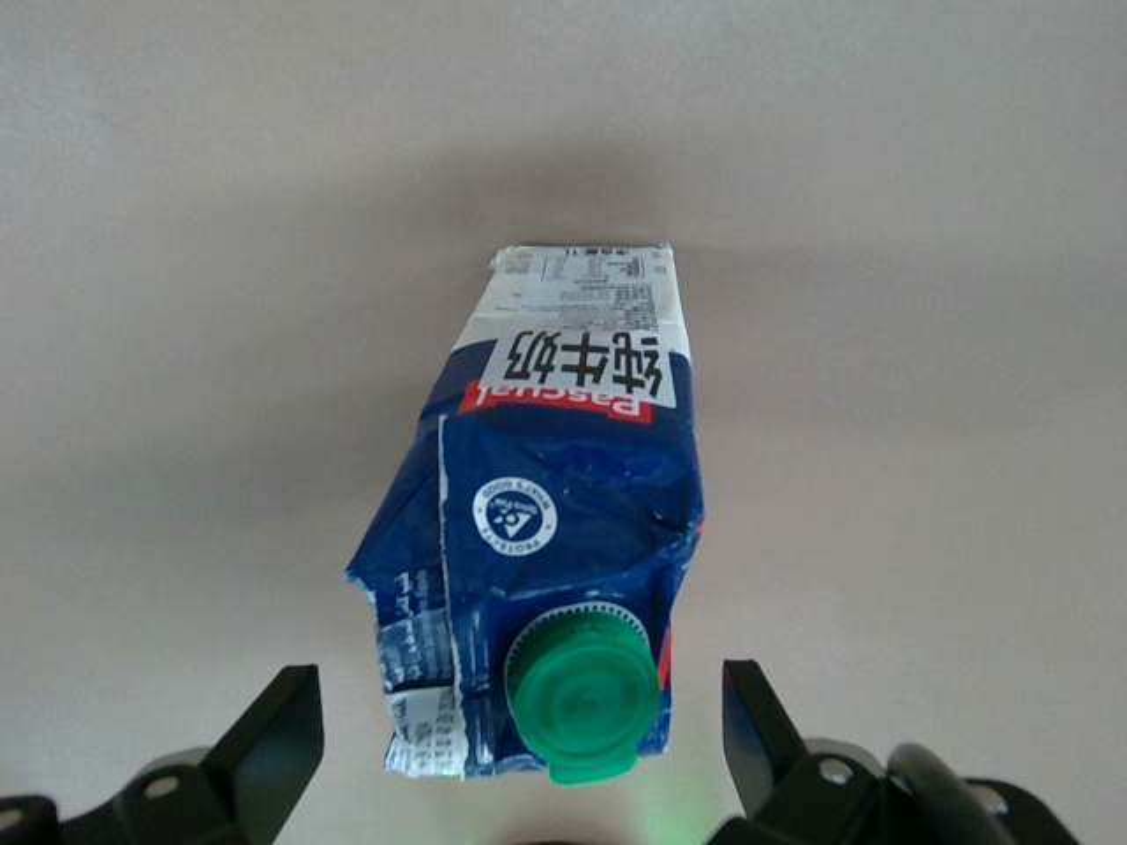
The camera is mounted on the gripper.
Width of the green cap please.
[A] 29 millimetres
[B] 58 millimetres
A
